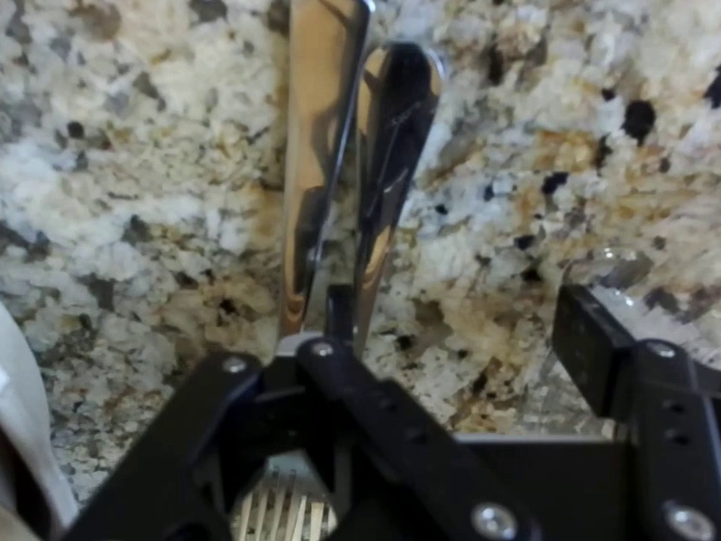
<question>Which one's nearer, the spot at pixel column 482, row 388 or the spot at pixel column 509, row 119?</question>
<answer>The spot at pixel column 509, row 119</answer>
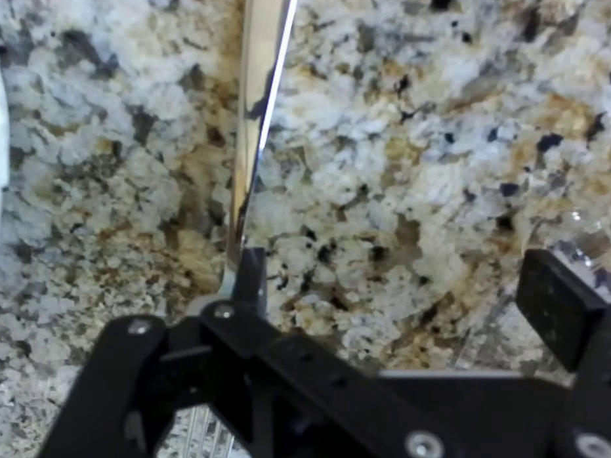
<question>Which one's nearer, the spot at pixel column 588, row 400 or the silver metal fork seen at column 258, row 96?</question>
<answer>The spot at pixel column 588, row 400</answer>
